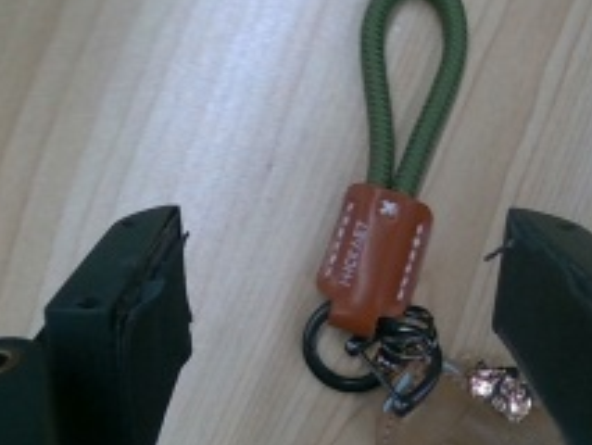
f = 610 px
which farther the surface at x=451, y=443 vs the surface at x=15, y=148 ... The surface at x=15, y=148.
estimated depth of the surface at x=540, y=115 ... 177 mm.
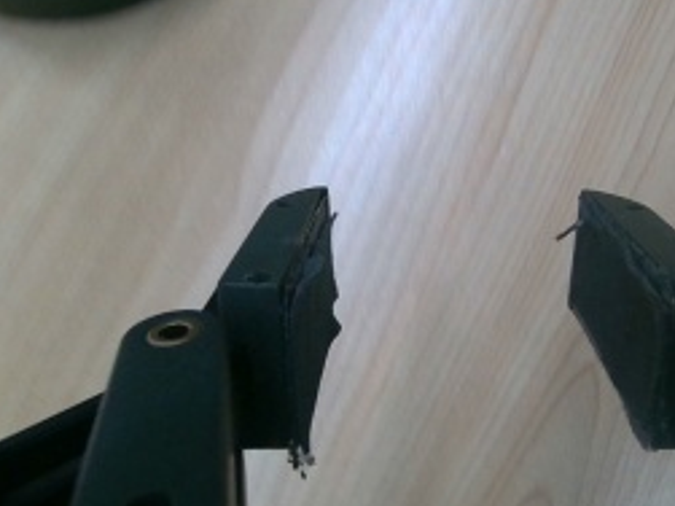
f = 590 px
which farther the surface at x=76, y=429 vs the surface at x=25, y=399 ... The surface at x=25, y=399.
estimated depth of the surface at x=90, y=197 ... 203 mm.
